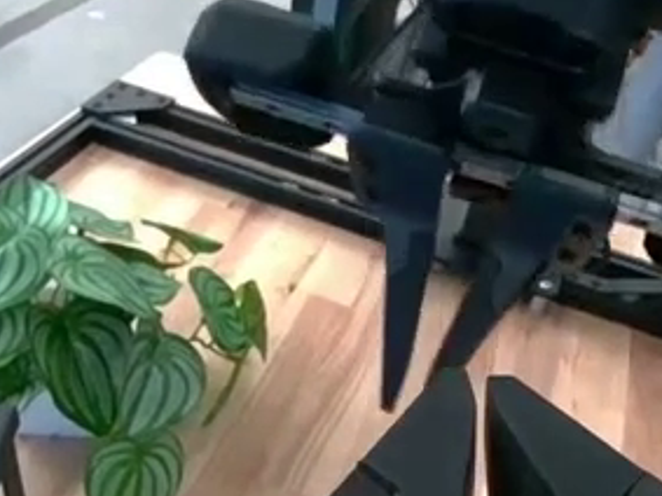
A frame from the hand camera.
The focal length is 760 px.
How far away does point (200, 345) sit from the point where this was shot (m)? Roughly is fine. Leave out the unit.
0.51
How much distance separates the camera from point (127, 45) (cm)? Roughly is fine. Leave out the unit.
267
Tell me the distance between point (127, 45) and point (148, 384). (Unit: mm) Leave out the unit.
2457
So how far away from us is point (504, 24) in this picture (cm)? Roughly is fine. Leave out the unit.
19
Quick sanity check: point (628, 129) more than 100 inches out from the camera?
No
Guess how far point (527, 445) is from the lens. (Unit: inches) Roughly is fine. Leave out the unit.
3
